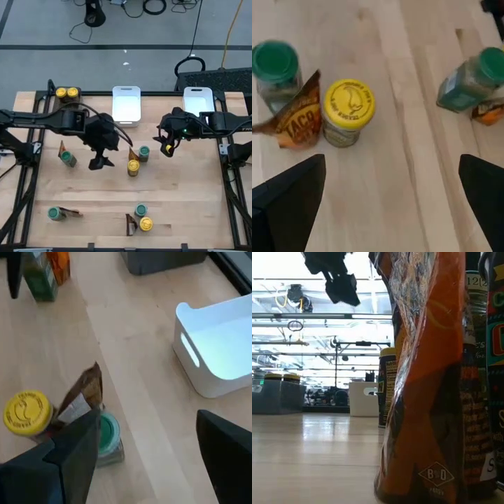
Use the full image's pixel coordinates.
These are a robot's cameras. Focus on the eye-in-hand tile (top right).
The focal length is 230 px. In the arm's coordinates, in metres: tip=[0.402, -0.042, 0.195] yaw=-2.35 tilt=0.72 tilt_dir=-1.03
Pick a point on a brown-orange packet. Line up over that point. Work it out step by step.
Brown-orange packet: pixel (293, 119)
Going straight down, the gripper lands at: (348, 193)
Gap right in the picture ≈ -0.063 m
Gap up in the picture ≈ 0.060 m
Picture right, in the arm's axes = (cos(yaw), sin(yaw)) = (cos(-2.35), sin(-2.35)) = (-0.703, -0.711)
Picture up, in the arm's axes = (-sin(yaw), cos(yaw)) = (0.711, -0.703)
Move = gap right · picture right + gap up · picture up = -0.063 · (-0.703, -0.711) + 0.060 · (0.711, -0.703) = (0.087, 0.003) m
Goal = tip + move = (0.402, -0.042) + (0.087, 0.003) = (0.489, -0.039) m
Length of the move = √(0.087² + 0.003²) = 0.087 m
Already lined up (within 0.02 m)? 0.087 ≥ 0.02, so no
